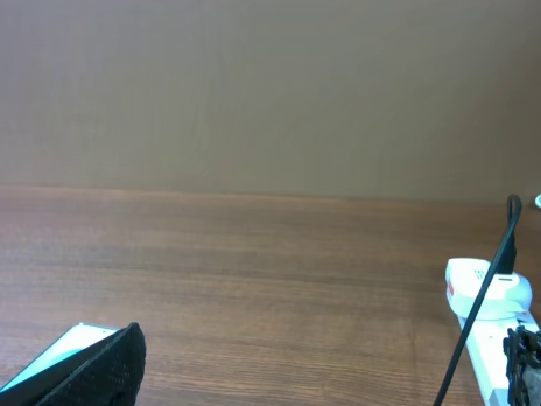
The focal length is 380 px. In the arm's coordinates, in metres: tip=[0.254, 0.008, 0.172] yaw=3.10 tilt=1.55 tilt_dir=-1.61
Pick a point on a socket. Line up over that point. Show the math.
Socket: at (489, 292)
Where the gripper would land: below the picture
Gap right in the picture: about 0.144 m
Gap up in the picture: about 0.197 m
Picture right, in the arm's axes = (cos(yaw), sin(yaw)) = (cos(3.10), sin(3.10)) = (-0.999, 0.042)
Picture up, in the arm's axes = (-sin(yaw), cos(yaw)) = (-0.042, -0.999)
Move = gap right * picture right + gap up * picture up = 0.144 * (-0.999, 0.042) + 0.197 * (-0.042, -0.999) = (-0.152, -0.191) m
Goal = tip + move = (0.254, 0.008) + (-0.152, -0.191) = (0.102, -0.183) m
Length of the move = sqrt((-0.152)^2 + (-0.191)^2) = 0.244 m
Lined up to begin with (within 0.02 m)? 0.244 >= 0.02, so no
